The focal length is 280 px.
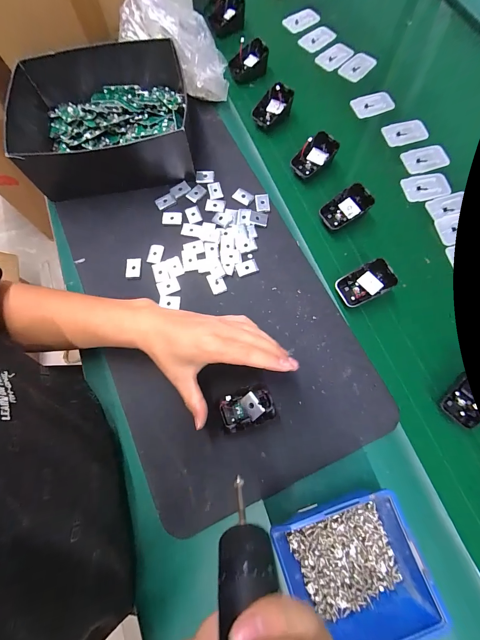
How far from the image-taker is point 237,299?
382 mm

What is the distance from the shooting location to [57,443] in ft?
0.726

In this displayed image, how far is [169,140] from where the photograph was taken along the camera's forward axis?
37.0 centimetres

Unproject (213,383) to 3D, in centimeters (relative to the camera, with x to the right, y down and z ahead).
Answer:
(-3.3, 7.9, 34.7)

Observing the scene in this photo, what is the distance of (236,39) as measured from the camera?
1.758ft

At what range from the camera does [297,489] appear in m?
0.318

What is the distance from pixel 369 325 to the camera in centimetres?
38.7

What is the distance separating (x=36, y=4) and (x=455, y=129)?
130.7 centimetres

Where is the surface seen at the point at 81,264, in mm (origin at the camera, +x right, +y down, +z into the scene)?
(-233, -82, 414)

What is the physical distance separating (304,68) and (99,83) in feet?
1.337

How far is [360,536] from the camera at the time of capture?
28.9cm

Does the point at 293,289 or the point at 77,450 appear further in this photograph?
the point at 293,289

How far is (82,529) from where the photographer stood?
22.5 cm

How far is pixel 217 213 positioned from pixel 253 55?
329mm

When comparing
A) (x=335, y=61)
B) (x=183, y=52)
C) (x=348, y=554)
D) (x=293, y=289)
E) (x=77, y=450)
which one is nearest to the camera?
(x=77, y=450)

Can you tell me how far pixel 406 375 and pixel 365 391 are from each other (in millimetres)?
74

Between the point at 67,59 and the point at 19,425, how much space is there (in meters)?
0.556

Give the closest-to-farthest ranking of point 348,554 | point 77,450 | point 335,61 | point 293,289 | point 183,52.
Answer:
point 77,450
point 348,554
point 293,289
point 183,52
point 335,61

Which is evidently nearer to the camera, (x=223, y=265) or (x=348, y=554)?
(x=348, y=554)

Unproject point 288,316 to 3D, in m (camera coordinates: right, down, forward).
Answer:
(0.064, -0.005, 0.372)

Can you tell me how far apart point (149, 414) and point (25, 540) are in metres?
0.175

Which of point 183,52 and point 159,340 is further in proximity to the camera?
point 183,52

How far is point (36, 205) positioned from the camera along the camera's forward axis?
104.5 cm
